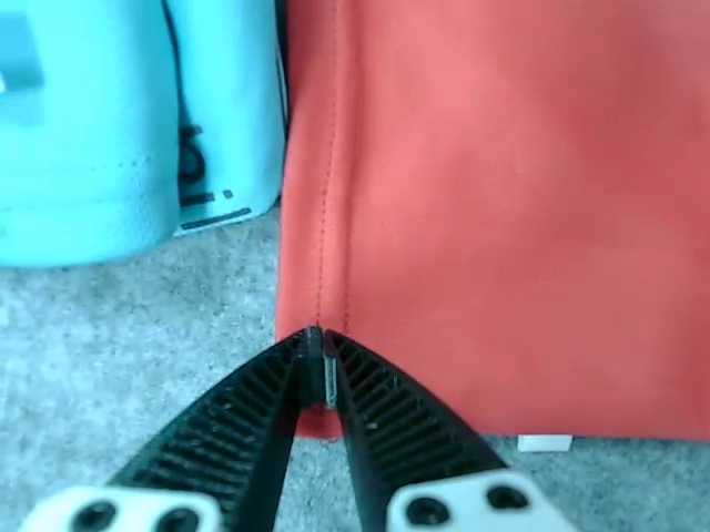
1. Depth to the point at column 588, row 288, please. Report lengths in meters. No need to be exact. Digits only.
0.13
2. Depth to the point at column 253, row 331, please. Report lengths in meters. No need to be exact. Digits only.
0.14
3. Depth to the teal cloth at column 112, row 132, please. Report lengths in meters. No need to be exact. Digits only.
0.10
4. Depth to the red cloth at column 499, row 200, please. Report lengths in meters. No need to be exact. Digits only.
0.13
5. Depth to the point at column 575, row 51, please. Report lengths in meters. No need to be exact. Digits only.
0.13
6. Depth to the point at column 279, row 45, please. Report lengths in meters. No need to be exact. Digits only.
0.12
